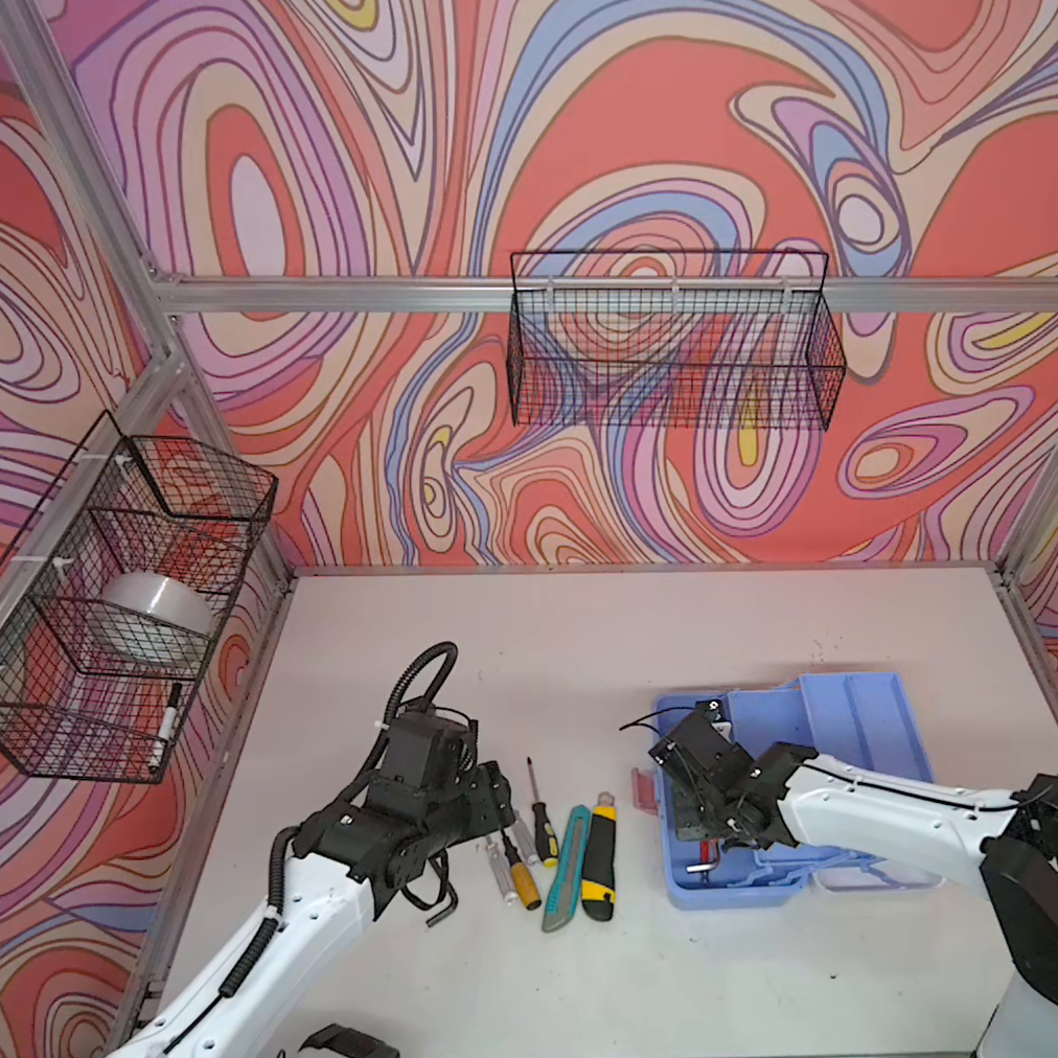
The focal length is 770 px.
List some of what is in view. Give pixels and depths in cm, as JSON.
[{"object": "yellow black utility knife", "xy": [600, 895], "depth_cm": 88.0}, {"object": "grey duct tape roll", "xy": [168, 598], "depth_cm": 75.1}]
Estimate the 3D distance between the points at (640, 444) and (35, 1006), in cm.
95.3
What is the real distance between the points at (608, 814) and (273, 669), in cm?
54.7
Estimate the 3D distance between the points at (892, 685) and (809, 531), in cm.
37.0
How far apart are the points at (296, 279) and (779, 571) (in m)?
0.80
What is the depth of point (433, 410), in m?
1.07
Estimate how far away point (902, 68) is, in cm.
78.5
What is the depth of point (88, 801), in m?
0.82
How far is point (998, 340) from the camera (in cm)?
100.7
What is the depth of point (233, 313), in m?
0.95
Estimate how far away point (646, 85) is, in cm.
79.2
